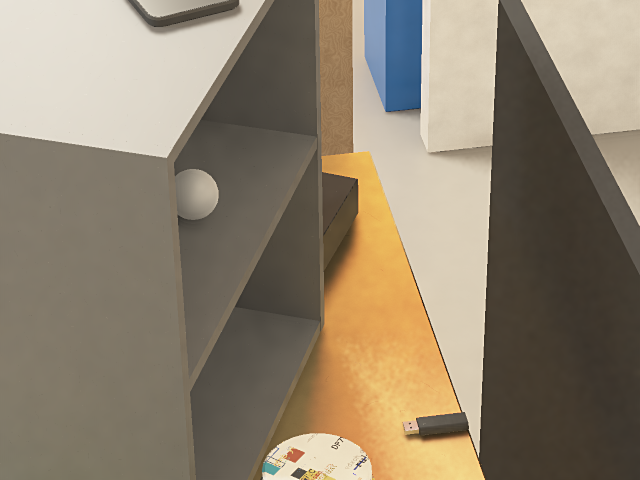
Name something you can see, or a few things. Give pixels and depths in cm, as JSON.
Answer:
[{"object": "USB stick", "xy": [437, 424], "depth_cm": 166.5}]

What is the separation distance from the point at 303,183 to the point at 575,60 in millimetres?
1432

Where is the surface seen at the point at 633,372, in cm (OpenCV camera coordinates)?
(25.7, 10.9, 163.4)

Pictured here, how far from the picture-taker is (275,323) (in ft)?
5.82

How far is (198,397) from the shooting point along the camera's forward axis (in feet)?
5.55

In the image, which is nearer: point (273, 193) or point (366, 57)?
point (273, 193)

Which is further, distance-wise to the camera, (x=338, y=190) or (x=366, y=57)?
(x=366, y=57)

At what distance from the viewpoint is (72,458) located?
1.47 meters

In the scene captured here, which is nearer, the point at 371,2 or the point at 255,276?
the point at 255,276

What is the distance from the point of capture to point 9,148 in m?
1.31

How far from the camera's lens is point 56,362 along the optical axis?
1.42m

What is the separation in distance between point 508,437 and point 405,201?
0.91m

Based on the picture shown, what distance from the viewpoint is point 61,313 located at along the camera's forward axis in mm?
1387

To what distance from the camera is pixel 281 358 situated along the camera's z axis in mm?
1734

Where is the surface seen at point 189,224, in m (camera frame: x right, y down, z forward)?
(-0.102, -0.012, 1.561)

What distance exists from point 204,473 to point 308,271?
0.22m

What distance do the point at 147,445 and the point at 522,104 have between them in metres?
0.63

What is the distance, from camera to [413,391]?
171.4 centimetres
